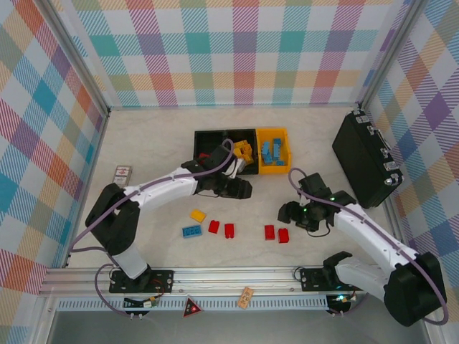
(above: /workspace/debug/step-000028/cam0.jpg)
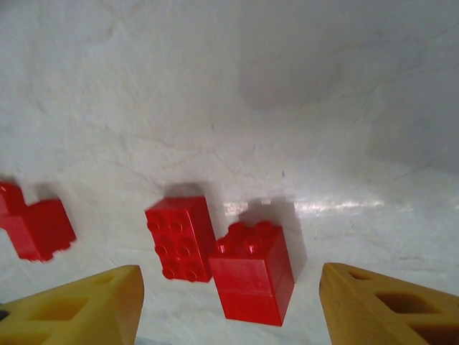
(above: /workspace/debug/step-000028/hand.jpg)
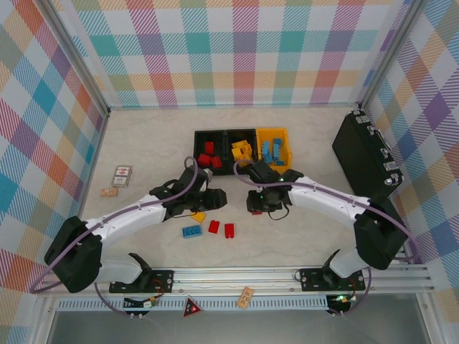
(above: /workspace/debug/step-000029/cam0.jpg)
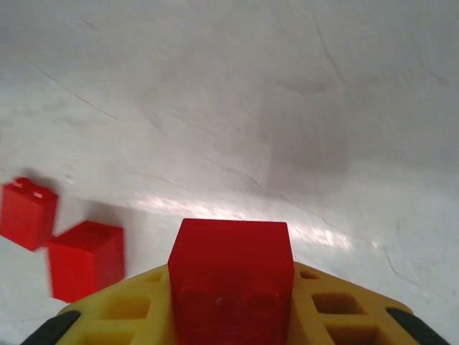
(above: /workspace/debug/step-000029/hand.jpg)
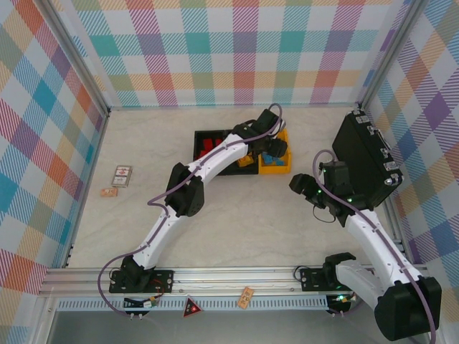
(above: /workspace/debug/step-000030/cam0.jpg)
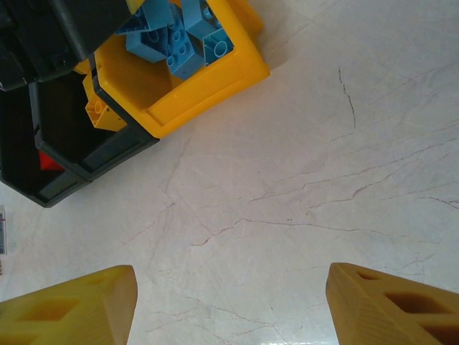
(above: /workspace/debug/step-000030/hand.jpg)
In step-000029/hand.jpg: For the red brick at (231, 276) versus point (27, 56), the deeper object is point (27, 56).
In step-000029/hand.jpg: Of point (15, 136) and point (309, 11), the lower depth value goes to point (309, 11).
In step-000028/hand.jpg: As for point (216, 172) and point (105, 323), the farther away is point (216, 172).
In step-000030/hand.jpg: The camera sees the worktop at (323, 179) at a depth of 0.201 meters.
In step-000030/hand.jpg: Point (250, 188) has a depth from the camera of 0.235 meters.
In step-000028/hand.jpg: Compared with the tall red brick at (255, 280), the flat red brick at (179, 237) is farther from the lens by 0.028 meters.
